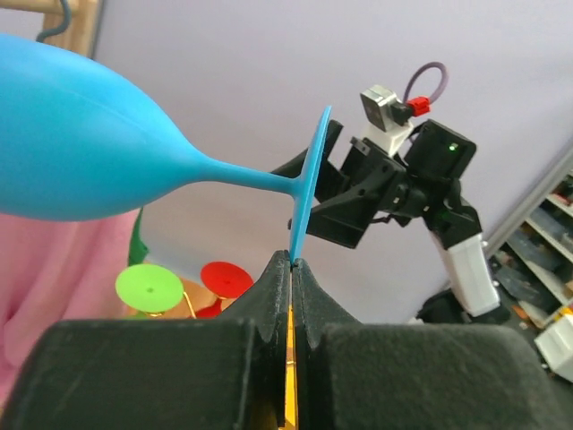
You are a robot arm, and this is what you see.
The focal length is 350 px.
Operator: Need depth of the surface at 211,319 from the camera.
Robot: The depth is 3.5cm.
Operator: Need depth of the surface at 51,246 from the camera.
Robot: The depth is 41.4cm.
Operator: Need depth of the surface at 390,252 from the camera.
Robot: The depth is 90.9cm.
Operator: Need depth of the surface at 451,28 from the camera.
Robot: The depth is 67.0cm.
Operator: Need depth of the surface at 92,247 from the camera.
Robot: The depth is 43.9cm.
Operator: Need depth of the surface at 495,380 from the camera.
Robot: The depth is 3.1cm.
